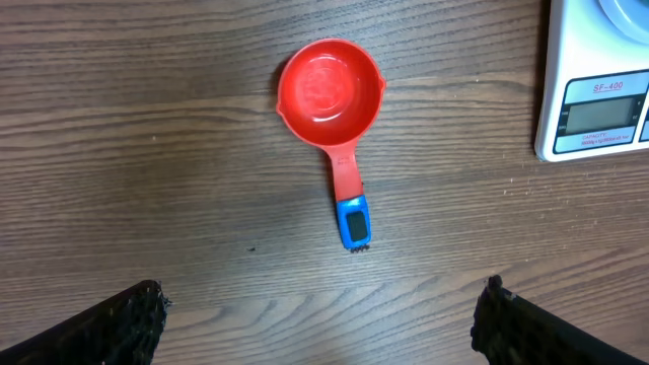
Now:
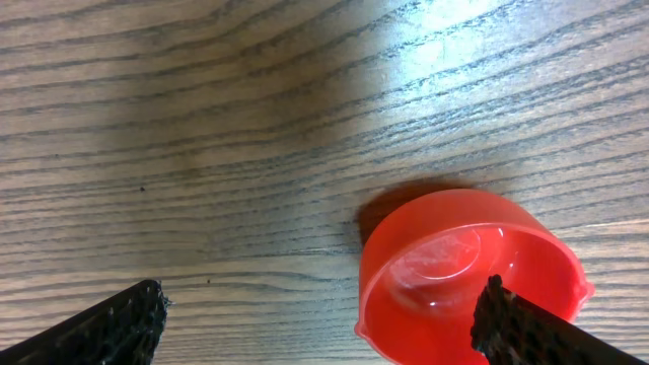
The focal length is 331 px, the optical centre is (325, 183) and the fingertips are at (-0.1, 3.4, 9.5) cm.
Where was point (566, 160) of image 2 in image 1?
[381, 41]
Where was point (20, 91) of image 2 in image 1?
out of view
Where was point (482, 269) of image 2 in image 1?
[346, 101]
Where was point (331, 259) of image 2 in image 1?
[263, 98]
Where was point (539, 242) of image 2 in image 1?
[363, 61]
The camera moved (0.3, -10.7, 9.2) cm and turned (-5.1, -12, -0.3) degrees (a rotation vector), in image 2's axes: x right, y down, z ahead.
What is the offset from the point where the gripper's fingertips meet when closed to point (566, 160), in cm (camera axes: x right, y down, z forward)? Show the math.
In image 1: (381, 41)
Lens distortion: small
Without the rotation = (381, 41) rotated by (5.1, 12, 0.3) degrees = (462, -5)
Parallax in y = -5 - 160 = -165 px
Pixels from centre = -5 - 183 = -188 px
Depth = (focal length · move down - pixels from centre · move ahead) / parallax = (331 · (-10.7) - (-188) · 9.2) / (-165) = (-3541.7 - (-1729.6)) / (-165) = -1812.1 / (-165) = 11.0 cm
Right of the camera = (x - centre x) · depth / focal length = (566 - 325) · 11.0 / 331 = 8.0 cm
Down from the camera = (y - centre y) · depth / focal length = (160 - 183) · 11.0 / 331 = -0.8 cm
Offset = (right, down, depth) - fingertips = (8.0, -0.8, 11.0) - (-0.1, 3.4, 9.5) = (8.1, -4.2, 1.5) cm
Is that point where the fingertips would close? no
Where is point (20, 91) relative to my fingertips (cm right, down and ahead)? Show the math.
In image 1: out of view, so can't triangulate
Depth by eye ≈ 11.4 cm
Right of the camera = (x - centre x) · depth / focal length = (20 - 325) · 11.4 / 331 = -10.5 cm
Down from the camera = (y - centre y) · depth / focal length = (91 - 183) · 11.4 / 331 = -3.2 cm
Offset = (right, down, depth) - fingertips = (-10.5, -3.2, 11.4) - (-0.1, 3.4, 9.5) = (-10.4, -6.6, 1.9) cm
Is that point where the fingertips would close? no
